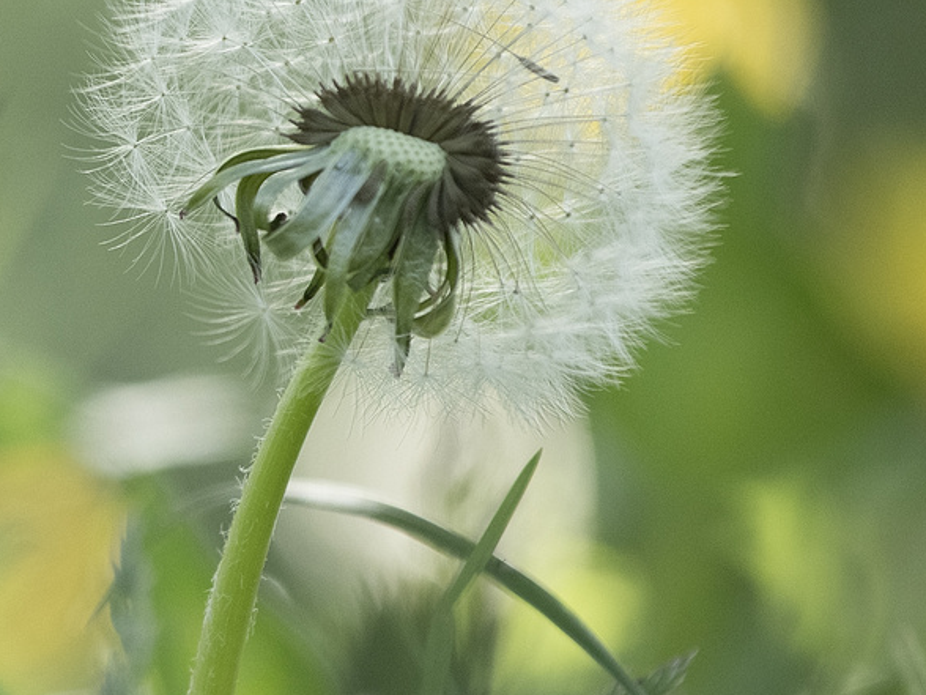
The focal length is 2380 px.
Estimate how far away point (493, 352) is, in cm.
18.3
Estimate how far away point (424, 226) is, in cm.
16.6
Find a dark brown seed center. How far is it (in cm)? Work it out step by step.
Position in the image: (418, 122)
Edge pixels: (320, 87), (504, 183)
Size in the image = sqrt((504 - 320)^2 + (183 - 87)^2) = 208 px
Real size: about 1.5 cm
Depth = focal length * real size / size in the image = 2380 * 1.5 / 208 = 17.2 cm
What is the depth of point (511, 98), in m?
0.18
